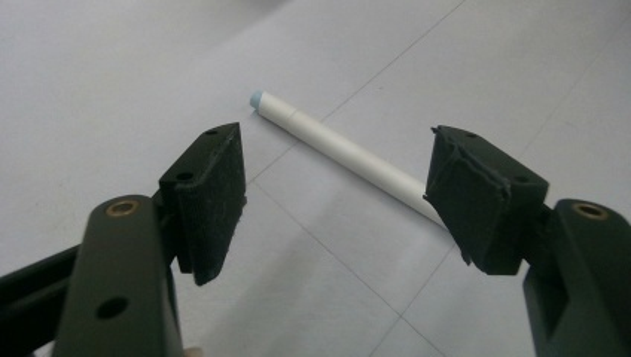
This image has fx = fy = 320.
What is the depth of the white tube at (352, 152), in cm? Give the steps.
Physical size ≈ 1.2 cm
Opposite edges: (345, 165), (357, 145)
Apparent size = √((357 − 345)² + (165 − 145)²) = 23 px
Depth = focal length × physical size ÷ apparent size = 320 × 1.2 ÷ 23 = 16.7 cm
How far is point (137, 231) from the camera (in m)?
0.067
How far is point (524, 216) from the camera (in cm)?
7.4
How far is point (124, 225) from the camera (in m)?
0.069
